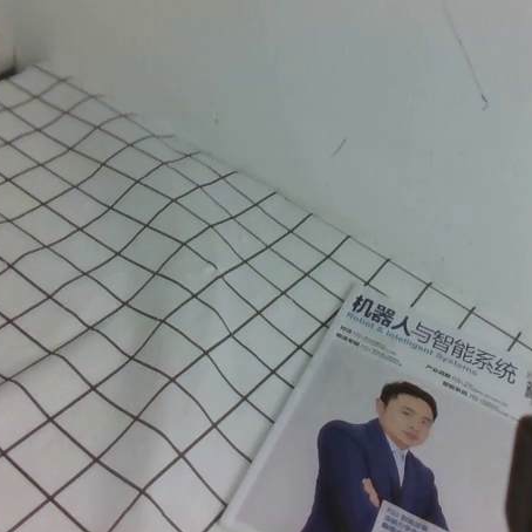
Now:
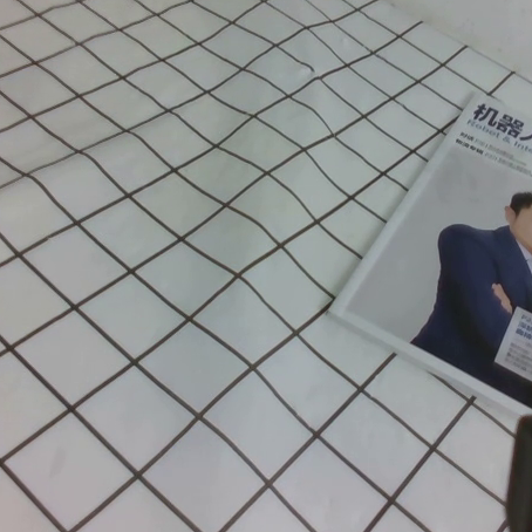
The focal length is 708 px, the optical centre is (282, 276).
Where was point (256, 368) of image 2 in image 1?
out of view
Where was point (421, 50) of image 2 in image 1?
[309, 243]
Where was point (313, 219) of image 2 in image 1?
[211, 423]
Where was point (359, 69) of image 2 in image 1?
[255, 265]
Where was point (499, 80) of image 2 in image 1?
[376, 268]
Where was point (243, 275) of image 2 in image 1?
[146, 491]
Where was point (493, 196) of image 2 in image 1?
[366, 388]
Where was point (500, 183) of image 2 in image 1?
[373, 374]
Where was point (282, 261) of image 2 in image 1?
[183, 472]
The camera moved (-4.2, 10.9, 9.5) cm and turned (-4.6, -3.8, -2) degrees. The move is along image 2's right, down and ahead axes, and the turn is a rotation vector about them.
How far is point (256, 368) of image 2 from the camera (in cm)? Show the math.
In image 1: out of view, so can't triangulate
Depth by eye ≈ 38.2 cm
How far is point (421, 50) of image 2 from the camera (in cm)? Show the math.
In image 1: (309, 243)
Lens distortion: small
Without the rotation = (309, 243) rotated by (4.6, 3.8, 2) degrees = (359, 187)
Disparity in y = 187 - 50 = 137 px
Pixels from centre = 187 - 276 = -89 px
Depth = (focal length · move down - pixels from centre · move ahead) / disparity = (708 · 10.9 - (-89) · 9.5) / 137 = (7717.2 - (-845.5)) / 137 = 8562.7 / 137 = 62.5 cm
